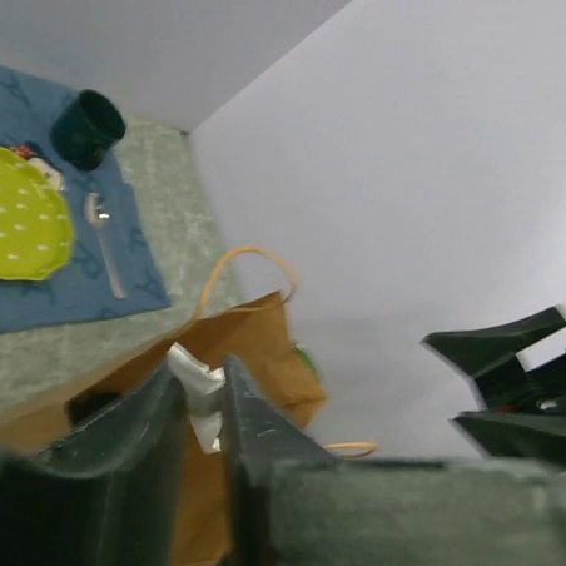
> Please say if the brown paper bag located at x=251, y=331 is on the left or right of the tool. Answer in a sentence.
To center on the brown paper bag located at x=251, y=331, the arm must translate right.
